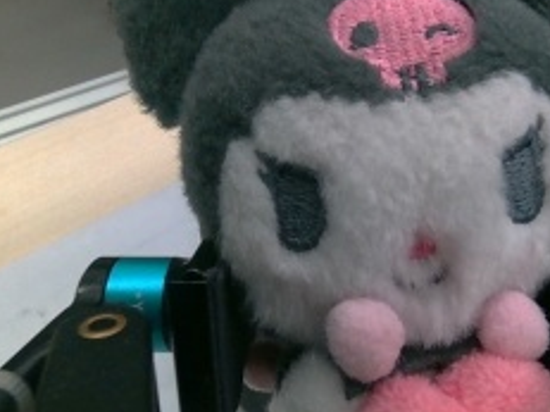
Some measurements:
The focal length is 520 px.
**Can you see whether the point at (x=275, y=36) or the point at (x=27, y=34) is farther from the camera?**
the point at (x=27, y=34)

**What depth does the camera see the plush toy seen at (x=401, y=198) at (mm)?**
57 millimetres

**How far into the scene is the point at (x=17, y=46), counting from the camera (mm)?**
1120 millimetres

